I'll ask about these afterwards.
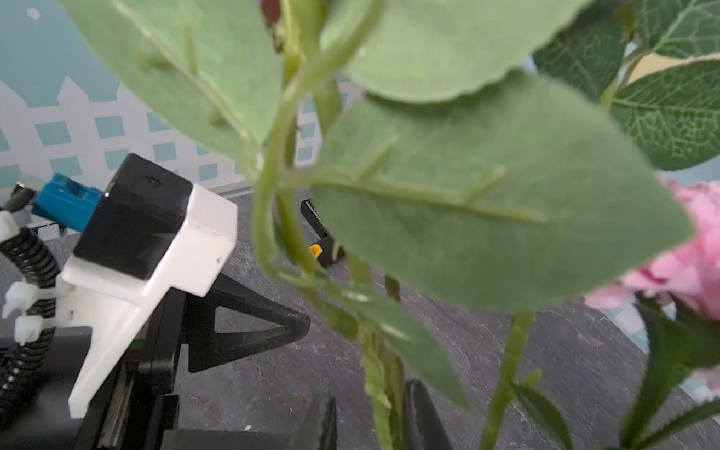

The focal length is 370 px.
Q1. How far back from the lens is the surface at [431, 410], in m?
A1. 0.089 m

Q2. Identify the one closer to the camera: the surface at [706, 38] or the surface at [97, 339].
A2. the surface at [706, 38]

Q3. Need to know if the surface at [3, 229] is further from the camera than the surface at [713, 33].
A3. yep

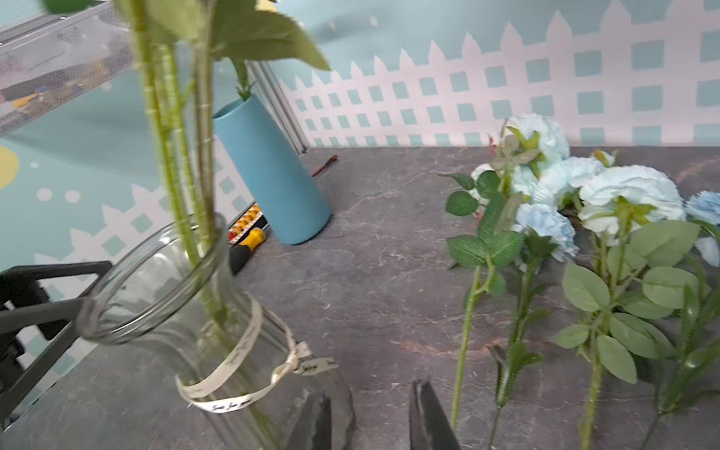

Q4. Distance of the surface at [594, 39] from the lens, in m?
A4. 0.445 m

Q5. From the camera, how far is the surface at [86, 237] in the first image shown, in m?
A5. 0.127 m

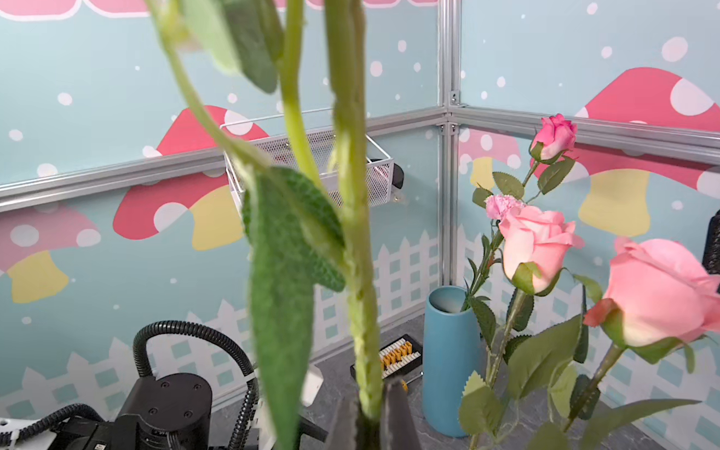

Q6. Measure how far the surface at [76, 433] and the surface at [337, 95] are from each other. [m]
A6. 0.417 m

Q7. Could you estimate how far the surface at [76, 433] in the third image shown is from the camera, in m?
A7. 0.337 m

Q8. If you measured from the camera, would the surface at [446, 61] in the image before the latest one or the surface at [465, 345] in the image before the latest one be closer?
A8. the surface at [465, 345] in the image before the latest one

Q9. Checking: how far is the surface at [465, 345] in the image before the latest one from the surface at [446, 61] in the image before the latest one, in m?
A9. 0.425 m

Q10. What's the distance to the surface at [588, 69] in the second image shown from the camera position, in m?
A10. 0.468 m

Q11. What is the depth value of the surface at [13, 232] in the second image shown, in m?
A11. 0.600 m

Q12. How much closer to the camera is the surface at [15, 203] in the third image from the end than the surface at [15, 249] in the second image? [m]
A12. 0.489 m

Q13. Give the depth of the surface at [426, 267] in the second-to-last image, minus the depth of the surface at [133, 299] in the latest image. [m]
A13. -0.190 m

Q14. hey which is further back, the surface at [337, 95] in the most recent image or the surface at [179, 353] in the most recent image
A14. the surface at [179, 353] in the most recent image

